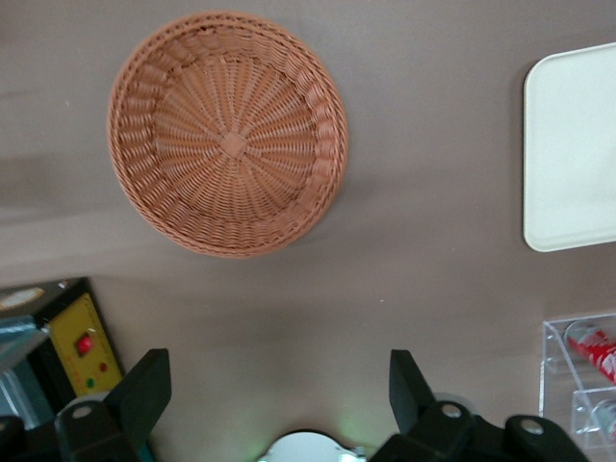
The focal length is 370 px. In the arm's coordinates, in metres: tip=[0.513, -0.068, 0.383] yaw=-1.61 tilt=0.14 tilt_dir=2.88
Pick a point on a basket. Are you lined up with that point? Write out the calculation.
Basket: pixel (227, 120)
Spot straight below the gripper: (307, 196)
Offset right in the image ≈ -0.106 m
Offset up in the image ≈ 0.099 m
Image right, in the arm's axes = (cos(yaw), sin(yaw)) = (cos(-1.61), sin(-1.61)) = (-0.039, -0.999)
Image up, in the arm's axes = (-sin(yaw), cos(yaw)) = (0.999, -0.039)
Move = offset right × image right + offset up × image up = -0.106 × (-0.039, -0.999) + 0.099 × (0.999, -0.039) = (0.103, 0.102) m
Goal = tip + move = (0.513, -0.068) + (0.103, 0.102) = (0.616, 0.034) m
Length of the move = √(0.103² + 0.102²) = 0.145 m
Lined up (within 0.02 m)? 0.145 ≥ 0.02, so no
